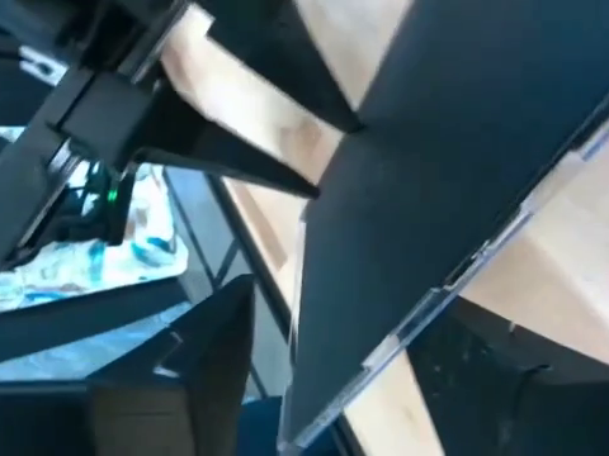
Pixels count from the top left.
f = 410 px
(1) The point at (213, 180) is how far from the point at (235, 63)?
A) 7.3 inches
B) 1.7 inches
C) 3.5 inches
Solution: C
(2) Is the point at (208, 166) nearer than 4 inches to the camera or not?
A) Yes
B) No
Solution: B
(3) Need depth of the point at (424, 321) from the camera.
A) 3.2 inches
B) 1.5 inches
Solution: A
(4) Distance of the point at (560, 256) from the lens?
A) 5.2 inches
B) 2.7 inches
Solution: A
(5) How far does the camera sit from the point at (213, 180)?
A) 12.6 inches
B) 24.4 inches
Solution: A
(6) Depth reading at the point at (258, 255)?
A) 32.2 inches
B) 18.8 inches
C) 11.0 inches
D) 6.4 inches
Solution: C
